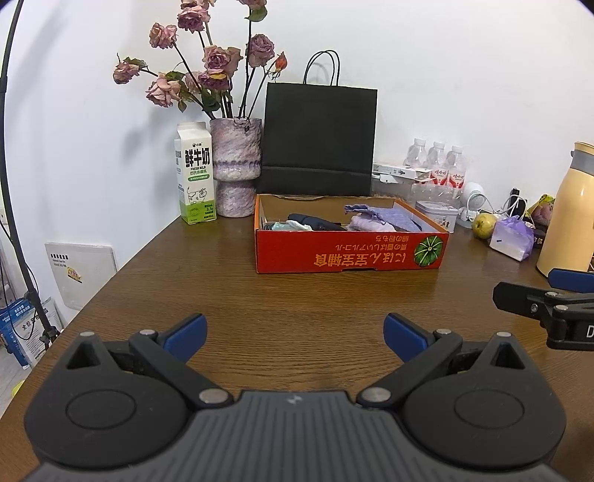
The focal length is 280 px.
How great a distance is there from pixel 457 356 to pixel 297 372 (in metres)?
0.196

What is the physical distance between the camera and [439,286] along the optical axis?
15.77 inches

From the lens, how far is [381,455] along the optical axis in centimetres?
3.9

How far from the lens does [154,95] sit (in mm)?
428

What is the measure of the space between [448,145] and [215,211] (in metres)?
0.666

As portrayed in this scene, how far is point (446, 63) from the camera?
0.572m

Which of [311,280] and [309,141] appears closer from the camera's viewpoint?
[311,280]

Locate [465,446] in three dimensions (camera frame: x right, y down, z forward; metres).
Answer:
(0.034, 0.039, 0.036)

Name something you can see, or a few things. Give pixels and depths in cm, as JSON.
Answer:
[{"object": "black paper bag", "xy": [319, 141], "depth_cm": 58.7}, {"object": "milk carton", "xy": [195, 174], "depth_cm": 57.4}, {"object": "red cardboard box", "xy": [351, 254], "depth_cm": 41.8}]

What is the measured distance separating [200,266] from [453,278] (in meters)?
0.433

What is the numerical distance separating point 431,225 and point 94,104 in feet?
3.322

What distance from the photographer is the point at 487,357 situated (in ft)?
0.226

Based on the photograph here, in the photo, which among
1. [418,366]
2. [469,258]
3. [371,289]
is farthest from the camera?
[469,258]

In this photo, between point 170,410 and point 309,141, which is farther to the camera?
point 309,141

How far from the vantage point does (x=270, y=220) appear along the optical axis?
2.019 ft

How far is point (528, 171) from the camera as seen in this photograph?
675 millimetres

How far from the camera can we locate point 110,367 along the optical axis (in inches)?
2.48

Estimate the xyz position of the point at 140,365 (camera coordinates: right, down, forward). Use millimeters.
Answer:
(-53, 40, 78)
